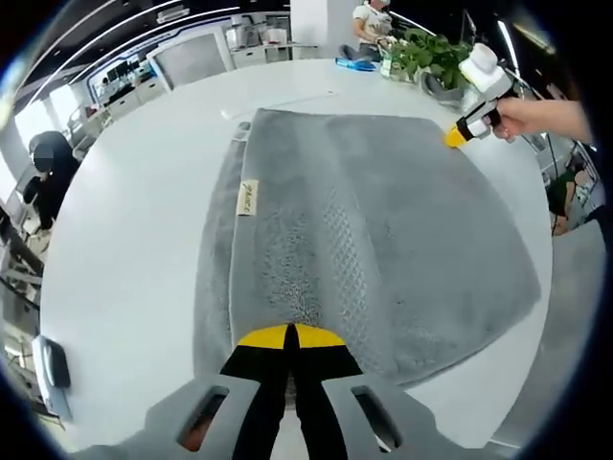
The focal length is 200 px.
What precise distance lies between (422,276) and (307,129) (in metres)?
0.20

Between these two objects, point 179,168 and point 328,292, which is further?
point 179,168

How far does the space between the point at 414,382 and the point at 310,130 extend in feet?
0.87

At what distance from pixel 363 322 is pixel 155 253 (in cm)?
18.0

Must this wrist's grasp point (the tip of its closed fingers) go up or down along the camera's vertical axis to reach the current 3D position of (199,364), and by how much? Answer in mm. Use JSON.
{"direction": "down", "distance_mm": 37}

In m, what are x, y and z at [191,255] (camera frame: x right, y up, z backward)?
(-0.090, -0.019, -0.152)

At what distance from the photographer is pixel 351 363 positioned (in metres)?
0.07

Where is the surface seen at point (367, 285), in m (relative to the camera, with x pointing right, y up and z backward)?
(0.046, -0.035, -0.127)

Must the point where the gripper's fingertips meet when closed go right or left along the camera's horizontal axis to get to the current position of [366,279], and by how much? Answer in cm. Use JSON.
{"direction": "right", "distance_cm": 4.8}

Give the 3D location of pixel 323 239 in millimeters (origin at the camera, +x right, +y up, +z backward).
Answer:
(18, -4, -147)

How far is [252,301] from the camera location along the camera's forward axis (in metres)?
0.12

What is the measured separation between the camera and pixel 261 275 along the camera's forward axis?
0.13m

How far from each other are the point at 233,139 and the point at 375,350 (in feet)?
0.90

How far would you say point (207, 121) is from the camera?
0.996 feet

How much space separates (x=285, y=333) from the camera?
0.09 m

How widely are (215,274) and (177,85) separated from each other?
1.24m

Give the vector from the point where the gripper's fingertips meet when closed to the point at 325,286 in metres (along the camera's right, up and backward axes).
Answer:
(0.020, 0.016, -0.004)

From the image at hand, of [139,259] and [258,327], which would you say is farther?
[139,259]

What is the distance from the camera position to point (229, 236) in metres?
0.15

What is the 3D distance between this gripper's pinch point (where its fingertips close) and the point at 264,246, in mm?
50

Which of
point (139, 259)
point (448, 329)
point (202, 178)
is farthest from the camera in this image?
point (202, 178)

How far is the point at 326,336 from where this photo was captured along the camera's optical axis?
88 millimetres

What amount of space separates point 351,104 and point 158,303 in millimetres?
424

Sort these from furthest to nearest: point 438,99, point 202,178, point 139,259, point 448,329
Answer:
point 438,99, point 202,178, point 139,259, point 448,329

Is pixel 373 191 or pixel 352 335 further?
pixel 373 191

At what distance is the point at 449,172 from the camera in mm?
195

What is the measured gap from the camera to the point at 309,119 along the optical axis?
0.24 meters
